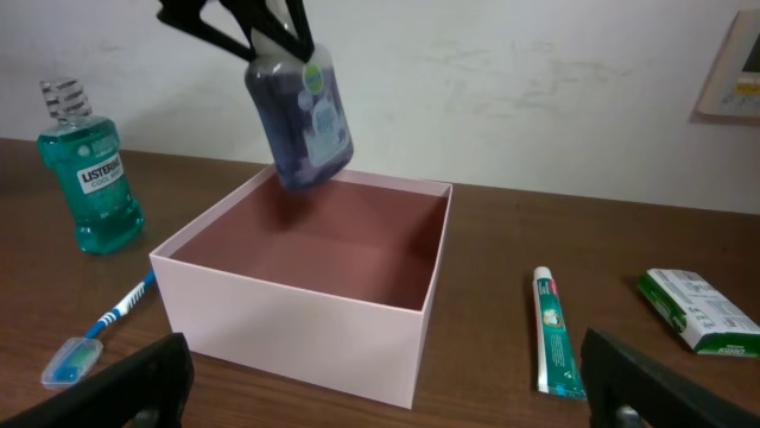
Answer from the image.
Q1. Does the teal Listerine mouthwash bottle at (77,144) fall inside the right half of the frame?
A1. no

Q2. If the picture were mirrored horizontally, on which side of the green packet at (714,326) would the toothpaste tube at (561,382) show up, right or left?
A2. right

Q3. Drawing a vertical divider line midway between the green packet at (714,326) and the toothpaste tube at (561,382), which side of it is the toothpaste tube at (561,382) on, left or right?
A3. left

